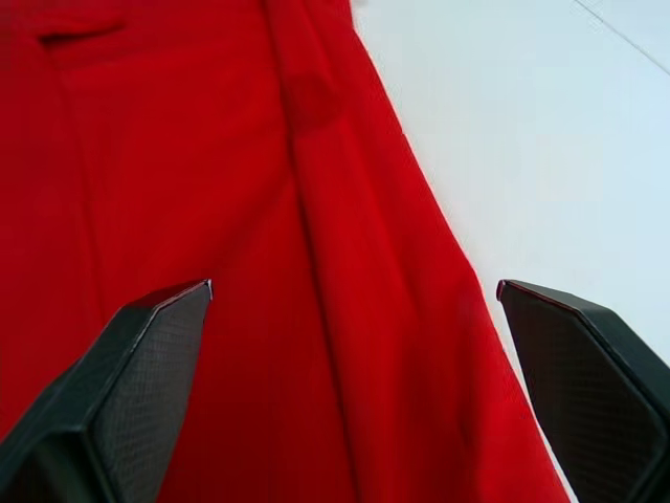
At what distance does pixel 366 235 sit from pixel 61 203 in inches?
4.85

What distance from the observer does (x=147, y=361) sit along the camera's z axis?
66 millimetres

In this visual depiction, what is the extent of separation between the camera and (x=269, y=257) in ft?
0.504

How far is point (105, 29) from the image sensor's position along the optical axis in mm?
228

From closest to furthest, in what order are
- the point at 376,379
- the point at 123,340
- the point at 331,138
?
the point at 123,340
the point at 376,379
the point at 331,138

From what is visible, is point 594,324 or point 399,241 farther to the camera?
point 399,241

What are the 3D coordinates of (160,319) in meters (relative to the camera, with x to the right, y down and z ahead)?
(-0.031, 0.013, 0.072)

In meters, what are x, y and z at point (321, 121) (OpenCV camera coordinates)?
(-0.007, -0.060, 0.196)

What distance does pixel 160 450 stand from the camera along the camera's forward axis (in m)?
0.070

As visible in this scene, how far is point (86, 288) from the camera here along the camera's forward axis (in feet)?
0.470

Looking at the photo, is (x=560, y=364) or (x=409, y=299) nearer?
(x=560, y=364)

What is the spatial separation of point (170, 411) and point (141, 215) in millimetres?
108

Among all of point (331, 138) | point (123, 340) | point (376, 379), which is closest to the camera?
point (123, 340)

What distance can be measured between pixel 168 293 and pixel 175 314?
0.033 ft

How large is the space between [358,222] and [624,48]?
23.6 cm

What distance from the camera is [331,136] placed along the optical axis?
191mm

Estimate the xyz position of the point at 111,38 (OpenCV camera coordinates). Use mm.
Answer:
(-125, -116, 225)

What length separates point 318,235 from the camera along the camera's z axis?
0.159m

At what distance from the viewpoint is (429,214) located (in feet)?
0.554

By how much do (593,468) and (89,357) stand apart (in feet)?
0.270

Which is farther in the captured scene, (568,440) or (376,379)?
(376,379)

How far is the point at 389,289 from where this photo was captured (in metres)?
0.147
